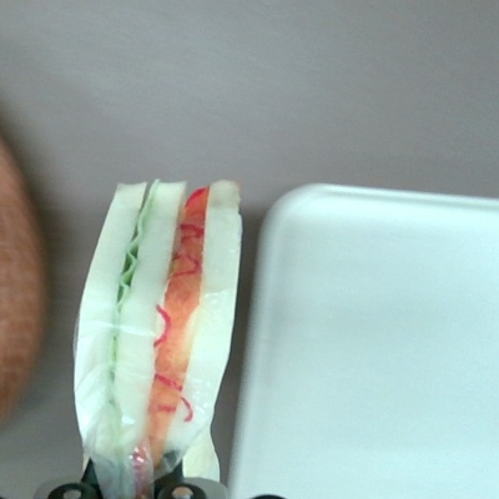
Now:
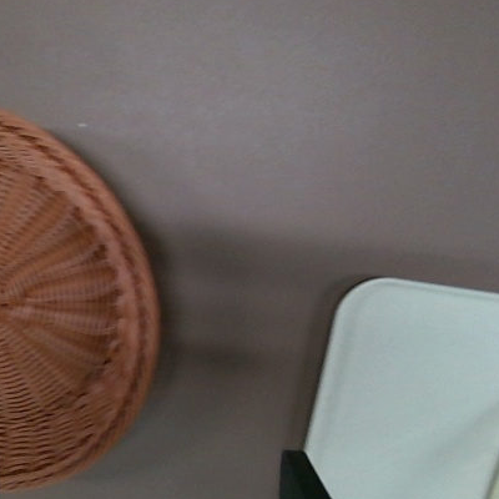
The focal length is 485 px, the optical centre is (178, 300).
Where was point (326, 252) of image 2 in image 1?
[249, 160]
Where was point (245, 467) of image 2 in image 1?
hidden
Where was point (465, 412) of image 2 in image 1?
[427, 346]
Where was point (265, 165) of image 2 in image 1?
[163, 50]
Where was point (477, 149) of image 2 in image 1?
[425, 11]
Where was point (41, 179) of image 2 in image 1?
out of view
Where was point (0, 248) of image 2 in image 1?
out of view
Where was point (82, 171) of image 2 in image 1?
out of view
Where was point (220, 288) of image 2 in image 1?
hidden
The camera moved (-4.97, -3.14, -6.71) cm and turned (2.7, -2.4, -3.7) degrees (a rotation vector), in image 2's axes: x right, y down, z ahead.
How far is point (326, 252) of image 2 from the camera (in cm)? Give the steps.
Match in image 1: (249, 160)
Lens distortion: small
Without the rotation = (249, 160) rotated by (-2.7, 2.4, 3.7) degrees = (277, 189)
Shift in y = 189 - 252 = -63 px
Pixels from centre = 189 - 300 = -111 px
Depth = (focal length * move down - pixels from centre * move ahead) / shift = (485 * (-3.14) - (-111) * (-6.71)) / (-63) = (-1522.9 - 744.81) / (-63) = -2267.71 / (-63) = 36.0 cm
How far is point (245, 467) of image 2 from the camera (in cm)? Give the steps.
Match in image 1: hidden, so can't triangulate
Depth by eye ~ 41.2 cm
